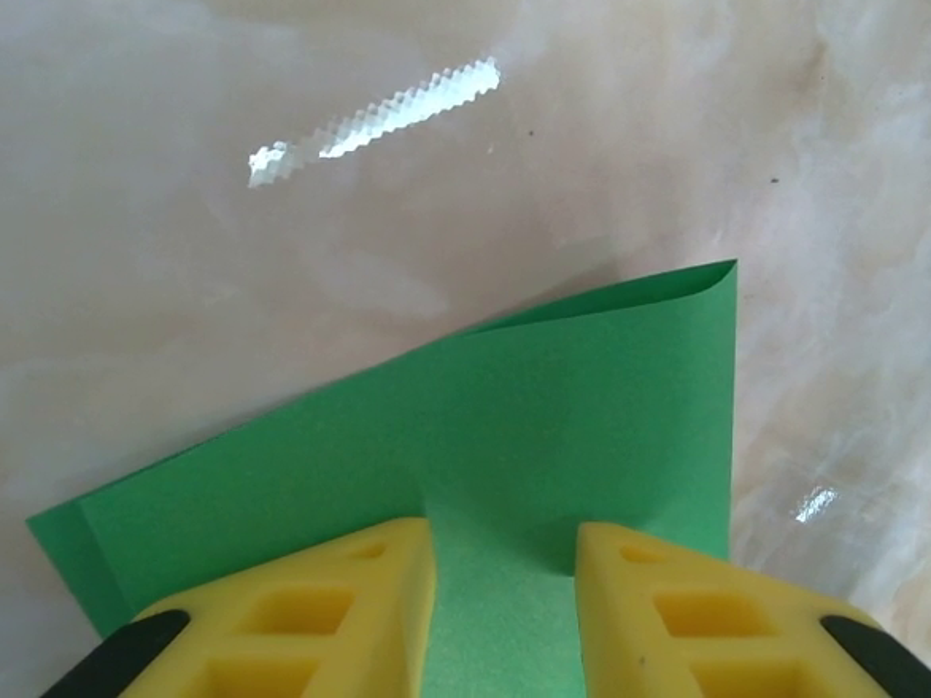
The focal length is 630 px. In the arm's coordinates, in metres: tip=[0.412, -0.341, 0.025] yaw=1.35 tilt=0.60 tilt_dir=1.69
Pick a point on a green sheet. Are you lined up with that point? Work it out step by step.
Green sheet: at (556, 415)
Spot straight below the gripper: (497, 544)
Gap right in the image ~ 0.009 m
Gap up in the image ~ 0.019 m
Image right, in the arm's axes = (cos(yaw), sin(yaw)) = (cos(1.35), sin(1.35)) = (0.219, 0.976)
Image up, in the arm's axes = (-sin(yaw), cos(yaw)) = (-0.976, 0.219)
Move = gap right * image right + gap up * image up = 0.009 * (0.219, 0.976) + 0.019 * (-0.976, 0.219) = (-0.017, 0.013) m
Goal = tip + move = (0.412, -0.341) + (-0.017, 0.013) = (0.395, -0.328) m
Length of the move = sqrt((-0.017)**2 + 0.013**2) = 0.021 m
Lined up (within 0.02 m)? 0.021 >= 0.02, so no
